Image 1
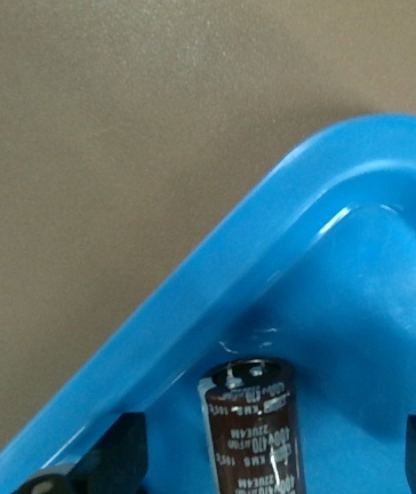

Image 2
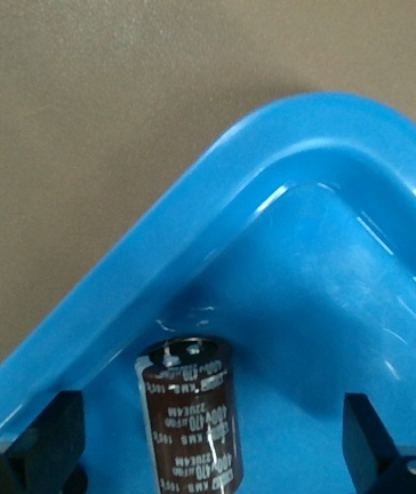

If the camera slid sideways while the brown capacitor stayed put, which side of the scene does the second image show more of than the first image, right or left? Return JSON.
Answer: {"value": "right"}
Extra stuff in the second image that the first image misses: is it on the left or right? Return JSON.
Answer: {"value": "right"}
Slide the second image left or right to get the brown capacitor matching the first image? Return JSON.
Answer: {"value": "right"}
